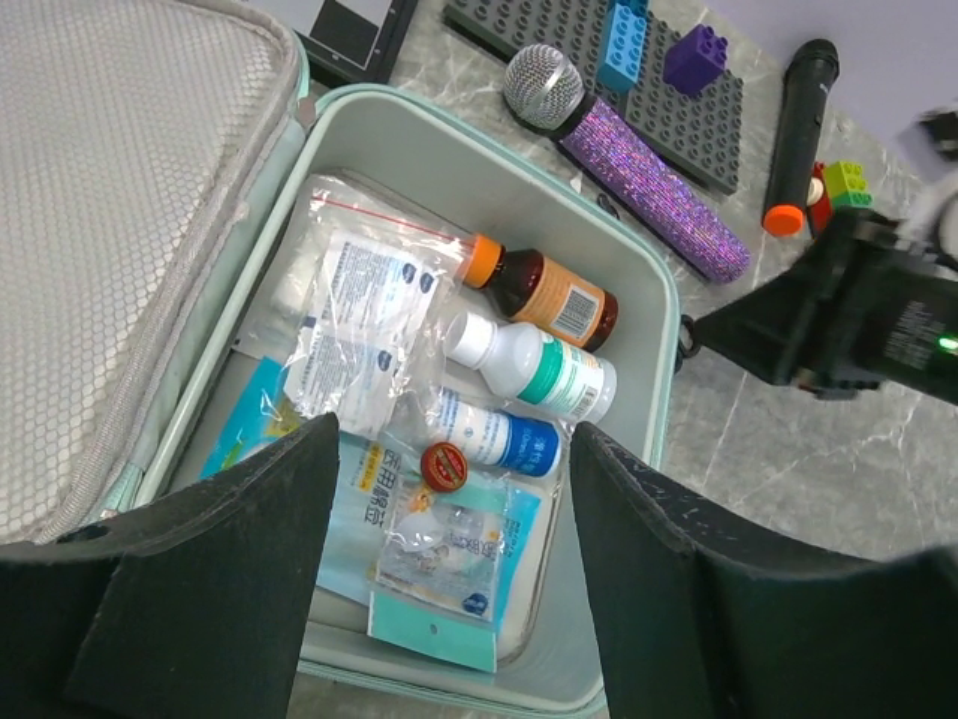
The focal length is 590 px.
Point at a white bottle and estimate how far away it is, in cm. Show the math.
Position in the image: (524, 363)
Edges: (446, 335), (612, 394)
Size in pixels = sqrt((612 - 446)**2 + (394 - 335)**2) = 176 px
Real size ~ 10.4 cm
Depth = focal length * real size / size in pixels = 590 * 10.4 / 176 = 34.9 cm
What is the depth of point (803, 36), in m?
0.61
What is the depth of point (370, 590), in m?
0.26
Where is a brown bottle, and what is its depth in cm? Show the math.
Position in the image: (530, 288)
Edges: (528, 321), (553, 260)
Size in pixels = sqrt((553 - 528)**2 + (321 - 260)**2) = 66 px
Real size ~ 3.9 cm
Depth = focal length * real size / size in pixels = 590 * 3.9 / 66 = 34.9 cm
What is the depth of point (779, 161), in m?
0.56
